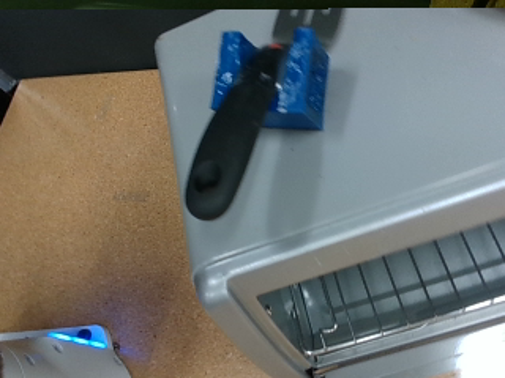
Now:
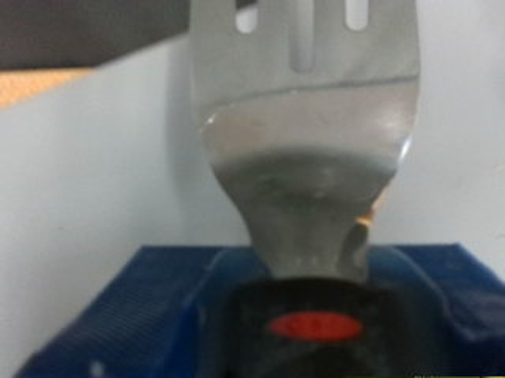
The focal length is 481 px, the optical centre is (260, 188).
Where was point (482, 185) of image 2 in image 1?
[393, 36]
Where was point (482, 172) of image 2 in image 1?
[394, 31]
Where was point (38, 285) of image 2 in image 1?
[205, 84]
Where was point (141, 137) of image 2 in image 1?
[250, 28]
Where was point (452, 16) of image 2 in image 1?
out of view
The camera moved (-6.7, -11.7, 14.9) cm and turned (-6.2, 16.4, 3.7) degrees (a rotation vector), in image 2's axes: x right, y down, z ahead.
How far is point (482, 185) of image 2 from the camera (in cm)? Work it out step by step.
In image 1: (393, 36)
Lens distortion: small
Without the rotation = (393, 36) rotated by (6.2, -16.4, -3.7) degrees = (243, -21)
Shift in x = 243 - 482 = -239 px
Pixels from centre = 243 - 260 = -17 px
Depth = (focal length · move right - pixels from centre · move ahead) / shift = (481 · (-6.7) - (-17) · 14.9) / (-239) = (-3222.7 - (-253.3)) / (-239) = -2969.4 / (-239) = 12.4 cm
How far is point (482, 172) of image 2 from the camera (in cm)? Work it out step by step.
In image 1: (394, 31)
Lens distortion: small
Without the rotation = (394, 31) rotated by (6.2, -16.4, -3.7) degrees = (243, -27)
Shift in x = 243 - 482 = -239 px
Pixels from centre = 243 - 260 = -17 px
Depth = (focal length · move right - pixels from centre · move ahead) / shift = (481 · (-6.7) - (-17) · 14.9) / (-239) = (-3222.7 - (-253.3)) / (-239) = -2969.4 / (-239) = 12.4 cm
